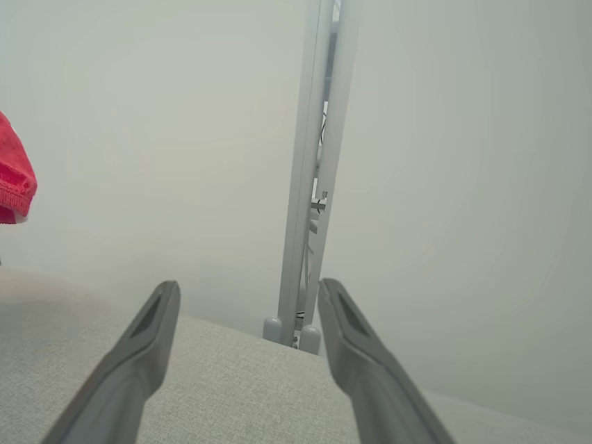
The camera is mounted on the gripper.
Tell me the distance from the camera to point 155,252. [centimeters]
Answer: 72.4 cm.
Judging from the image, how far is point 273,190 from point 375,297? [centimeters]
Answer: 25.2 cm.
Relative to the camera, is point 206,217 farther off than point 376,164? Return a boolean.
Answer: True
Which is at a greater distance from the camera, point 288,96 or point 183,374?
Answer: Point 288,96.
